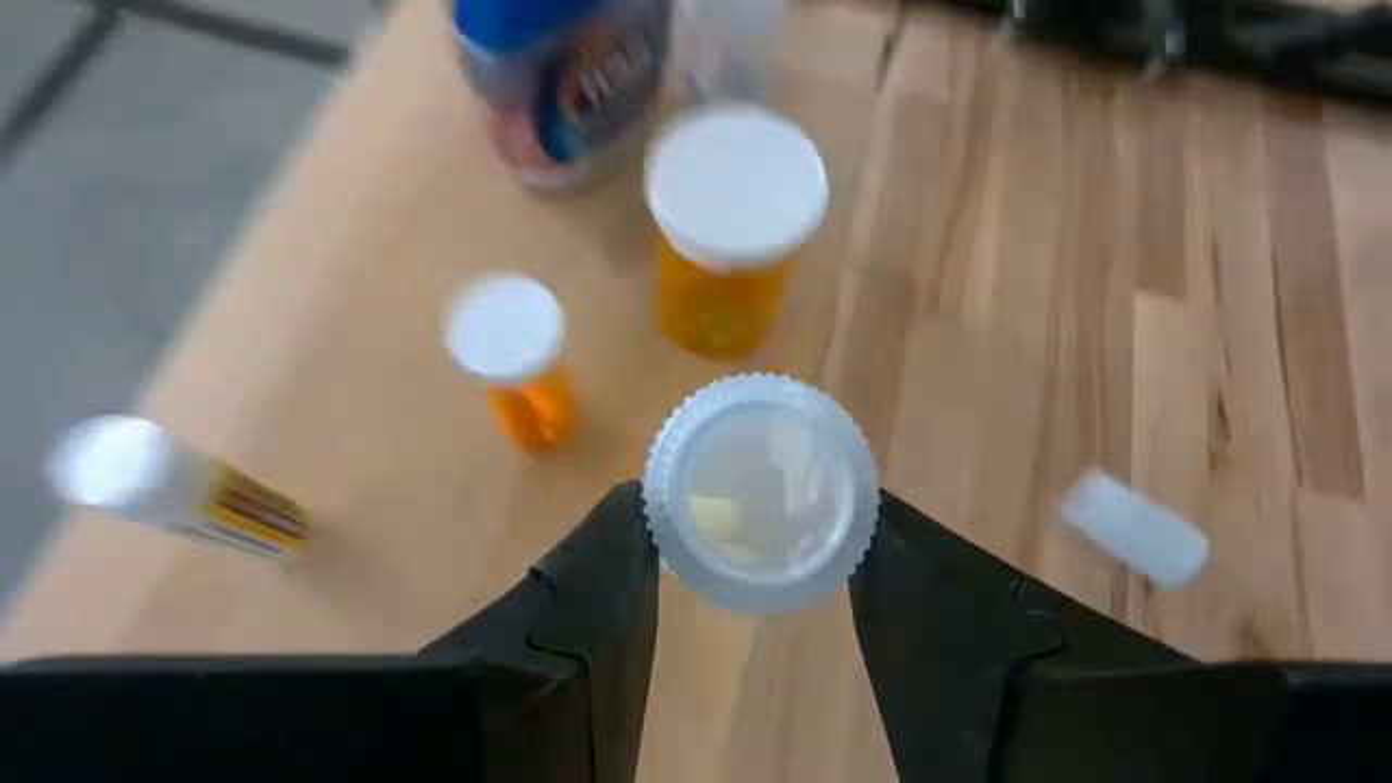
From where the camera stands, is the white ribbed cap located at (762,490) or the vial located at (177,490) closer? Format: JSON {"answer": "white ribbed cap"}
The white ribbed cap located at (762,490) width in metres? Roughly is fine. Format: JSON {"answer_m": 0.03}
